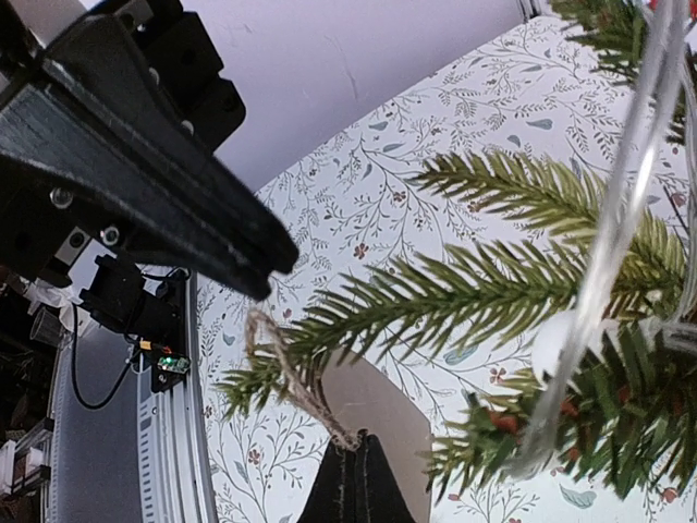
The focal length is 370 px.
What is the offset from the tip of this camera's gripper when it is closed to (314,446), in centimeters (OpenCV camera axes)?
(-3.3, 11.2, 20.6)

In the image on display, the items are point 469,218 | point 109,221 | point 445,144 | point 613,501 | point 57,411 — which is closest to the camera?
point 109,221

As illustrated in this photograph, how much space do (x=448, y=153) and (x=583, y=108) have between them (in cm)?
17.1

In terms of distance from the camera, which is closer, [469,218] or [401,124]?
[469,218]

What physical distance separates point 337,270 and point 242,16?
15.06 inches

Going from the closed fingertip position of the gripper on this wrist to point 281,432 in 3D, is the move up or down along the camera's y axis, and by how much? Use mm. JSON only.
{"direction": "down", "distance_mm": 111}

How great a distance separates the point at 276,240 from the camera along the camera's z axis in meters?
0.060

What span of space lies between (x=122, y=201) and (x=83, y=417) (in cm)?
71.3

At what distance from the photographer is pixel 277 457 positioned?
0.309m

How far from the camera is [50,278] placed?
0.102 meters

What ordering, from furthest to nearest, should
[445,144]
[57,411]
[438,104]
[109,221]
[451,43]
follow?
[57,411] → [451,43] → [438,104] → [445,144] → [109,221]

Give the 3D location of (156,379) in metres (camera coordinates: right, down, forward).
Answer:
(-0.264, 0.163, 0.442)

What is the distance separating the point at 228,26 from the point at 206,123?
1.459 feet

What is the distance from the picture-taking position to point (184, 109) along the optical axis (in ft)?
0.366

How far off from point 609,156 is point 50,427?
105.0 centimetres

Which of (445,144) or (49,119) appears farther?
(445,144)

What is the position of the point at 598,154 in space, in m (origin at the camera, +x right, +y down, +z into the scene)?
(0.246, -0.105, 0.301)

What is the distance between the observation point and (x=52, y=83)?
60mm

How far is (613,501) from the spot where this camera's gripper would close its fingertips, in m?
0.214

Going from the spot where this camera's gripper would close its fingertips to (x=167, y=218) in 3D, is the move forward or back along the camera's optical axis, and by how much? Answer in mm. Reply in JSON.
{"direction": "back", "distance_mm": 37}

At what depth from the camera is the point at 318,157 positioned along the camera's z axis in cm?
53.3

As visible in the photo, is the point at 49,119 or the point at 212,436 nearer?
the point at 49,119

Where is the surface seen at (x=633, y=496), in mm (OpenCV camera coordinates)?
(185, 155, 159)

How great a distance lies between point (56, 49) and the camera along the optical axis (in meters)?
0.061

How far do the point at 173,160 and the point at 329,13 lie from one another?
53.3 centimetres

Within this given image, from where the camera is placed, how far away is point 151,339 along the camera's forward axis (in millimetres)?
456

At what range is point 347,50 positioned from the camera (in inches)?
20.25
